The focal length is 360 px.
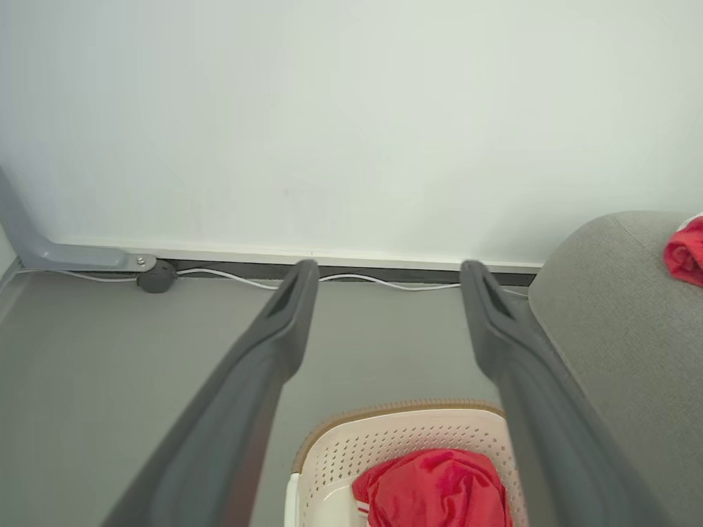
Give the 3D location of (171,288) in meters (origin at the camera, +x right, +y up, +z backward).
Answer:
(-0.299, -0.040, -0.616)

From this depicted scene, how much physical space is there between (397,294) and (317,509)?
0.384 meters

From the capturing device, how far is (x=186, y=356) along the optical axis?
534 millimetres

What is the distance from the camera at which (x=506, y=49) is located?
0.454 metres

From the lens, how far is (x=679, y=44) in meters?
0.461

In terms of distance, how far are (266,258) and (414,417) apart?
0.370m

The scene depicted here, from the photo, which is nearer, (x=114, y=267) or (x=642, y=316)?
(x=642, y=316)

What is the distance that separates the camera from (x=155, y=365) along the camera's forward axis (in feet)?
1.691

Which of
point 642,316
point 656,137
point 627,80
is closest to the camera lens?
point 642,316

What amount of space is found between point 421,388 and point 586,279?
29.4 cm

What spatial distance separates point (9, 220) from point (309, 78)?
443 mm

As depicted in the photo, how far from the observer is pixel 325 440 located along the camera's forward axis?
36.7cm

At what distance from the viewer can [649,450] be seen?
0.385 meters

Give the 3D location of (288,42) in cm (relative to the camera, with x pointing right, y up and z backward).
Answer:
(-7.5, 26.7, -42.4)

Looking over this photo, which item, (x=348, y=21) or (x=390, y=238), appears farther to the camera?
(x=390, y=238)

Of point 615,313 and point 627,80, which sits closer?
point 615,313

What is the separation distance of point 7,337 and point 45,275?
0.119 metres

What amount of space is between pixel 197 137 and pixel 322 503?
48.7cm

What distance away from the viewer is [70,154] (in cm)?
47.7

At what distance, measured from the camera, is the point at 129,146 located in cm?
48.3

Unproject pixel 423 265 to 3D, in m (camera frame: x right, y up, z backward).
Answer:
(0.144, -0.003, -0.706)

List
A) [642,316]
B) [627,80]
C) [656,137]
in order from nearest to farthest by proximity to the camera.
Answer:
[642,316] → [627,80] → [656,137]

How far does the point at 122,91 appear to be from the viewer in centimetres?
43.6
